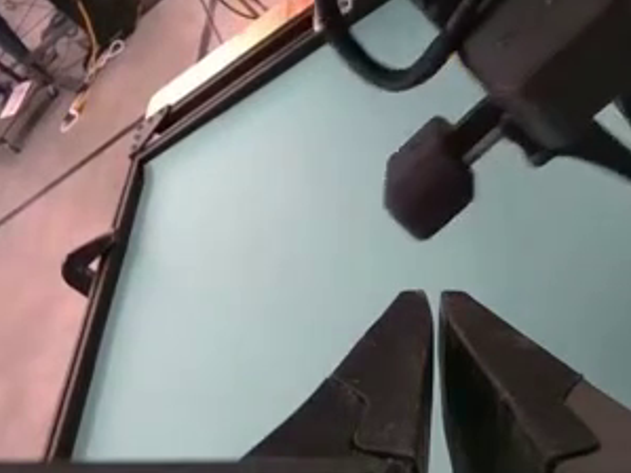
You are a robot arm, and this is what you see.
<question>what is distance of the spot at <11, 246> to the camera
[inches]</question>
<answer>140.7 inches.</answer>
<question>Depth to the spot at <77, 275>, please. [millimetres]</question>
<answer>778 millimetres.</answer>
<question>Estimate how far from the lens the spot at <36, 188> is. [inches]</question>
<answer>149.1 inches.</answer>
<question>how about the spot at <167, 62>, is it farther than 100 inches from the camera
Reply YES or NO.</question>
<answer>YES.</answer>
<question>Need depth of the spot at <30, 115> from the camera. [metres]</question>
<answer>4.643 metres.</answer>
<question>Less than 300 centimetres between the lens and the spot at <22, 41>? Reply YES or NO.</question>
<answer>NO.</answer>
